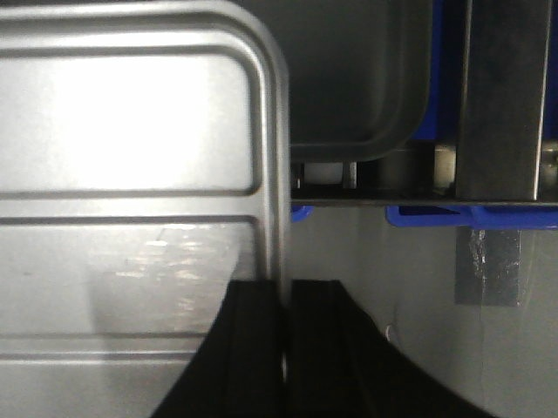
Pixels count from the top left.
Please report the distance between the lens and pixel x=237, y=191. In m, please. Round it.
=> Roughly 0.12 meters.
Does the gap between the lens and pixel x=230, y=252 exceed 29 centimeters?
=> No.
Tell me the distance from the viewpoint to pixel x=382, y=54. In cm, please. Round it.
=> Roughly 25 centimeters.
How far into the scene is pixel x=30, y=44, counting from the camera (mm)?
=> Roughly 118 millimeters.
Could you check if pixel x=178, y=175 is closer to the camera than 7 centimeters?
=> No.
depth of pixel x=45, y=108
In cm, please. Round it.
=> Roughly 12 centimeters.
